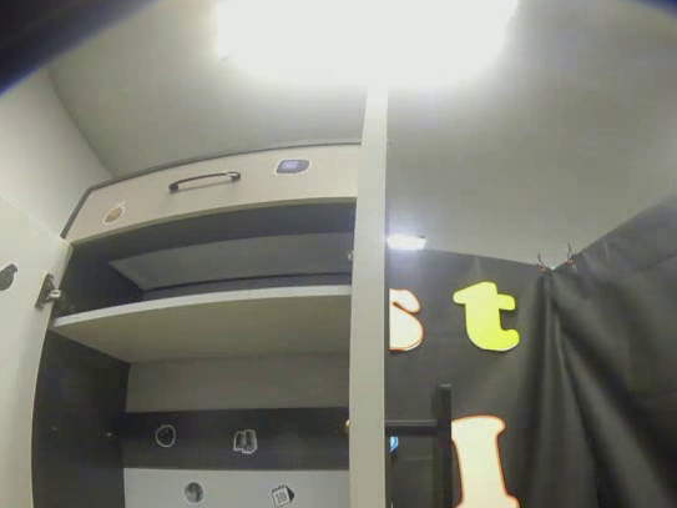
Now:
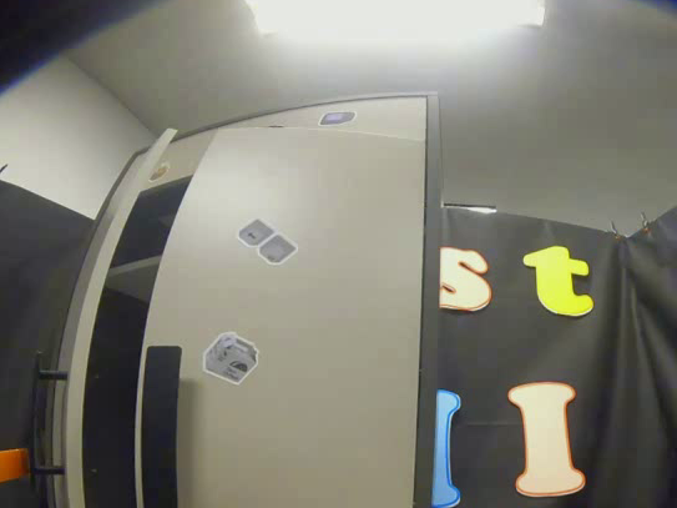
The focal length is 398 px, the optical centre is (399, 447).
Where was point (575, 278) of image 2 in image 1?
[502, 313]
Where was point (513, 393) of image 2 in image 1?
[447, 428]
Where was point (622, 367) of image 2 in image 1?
[548, 397]
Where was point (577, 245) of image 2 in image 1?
[505, 280]
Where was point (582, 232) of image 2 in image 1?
[510, 266]
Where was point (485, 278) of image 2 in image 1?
[417, 317]
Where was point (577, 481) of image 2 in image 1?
[512, 506]
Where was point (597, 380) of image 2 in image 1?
[526, 410]
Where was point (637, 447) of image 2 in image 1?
[567, 469]
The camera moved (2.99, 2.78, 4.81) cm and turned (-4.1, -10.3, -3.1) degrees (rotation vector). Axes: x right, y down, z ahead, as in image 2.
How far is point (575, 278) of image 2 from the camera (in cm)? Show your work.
Match in image 1: (502, 313)
Lens distortion: too large to triangulate
Depth by eye: about 96.3 cm
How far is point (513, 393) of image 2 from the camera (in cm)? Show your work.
Match in image 1: (447, 428)
Lens distortion: too large to triangulate
Depth by eye: about 92.2 cm
